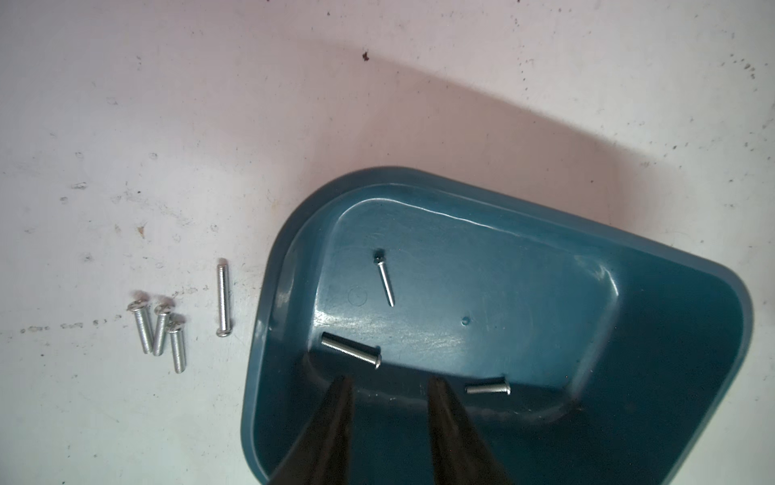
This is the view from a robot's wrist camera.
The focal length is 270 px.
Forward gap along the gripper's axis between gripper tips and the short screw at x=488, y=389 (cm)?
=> about 7.3cm
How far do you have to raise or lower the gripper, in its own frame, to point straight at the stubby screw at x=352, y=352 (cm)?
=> 6.3cm down
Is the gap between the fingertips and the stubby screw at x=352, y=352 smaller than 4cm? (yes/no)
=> no
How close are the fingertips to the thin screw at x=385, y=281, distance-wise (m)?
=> about 0.086m
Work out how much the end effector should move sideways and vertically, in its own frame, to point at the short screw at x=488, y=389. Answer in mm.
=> 76mm to the right, 100mm down
